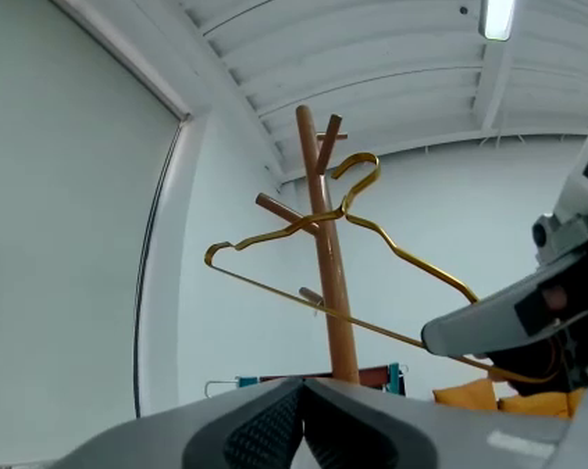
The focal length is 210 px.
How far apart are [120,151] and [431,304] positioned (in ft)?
6.413

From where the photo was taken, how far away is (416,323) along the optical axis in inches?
47.64

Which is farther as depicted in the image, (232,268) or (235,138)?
(235,138)

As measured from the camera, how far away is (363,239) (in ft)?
5.275

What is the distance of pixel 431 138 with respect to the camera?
161.1 centimetres

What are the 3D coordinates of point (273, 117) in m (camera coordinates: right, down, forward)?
(-0.167, -0.969, 1.665)

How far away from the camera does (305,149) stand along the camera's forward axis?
37.5 centimetres

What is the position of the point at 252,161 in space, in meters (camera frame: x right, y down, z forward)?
(-0.315, -0.564, 1.595)

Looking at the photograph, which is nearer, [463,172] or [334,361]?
[334,361]

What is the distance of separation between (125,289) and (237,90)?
1.449 m

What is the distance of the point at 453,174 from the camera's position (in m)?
1.581

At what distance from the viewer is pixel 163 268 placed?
0.722 metres

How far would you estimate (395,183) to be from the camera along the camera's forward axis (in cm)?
172.5

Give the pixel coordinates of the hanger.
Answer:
(402, 254)

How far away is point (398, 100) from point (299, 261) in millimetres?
1566

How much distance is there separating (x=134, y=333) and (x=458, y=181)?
2353mm

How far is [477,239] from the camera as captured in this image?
4.255 feet

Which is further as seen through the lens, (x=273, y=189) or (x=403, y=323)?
(x=273, y=189)
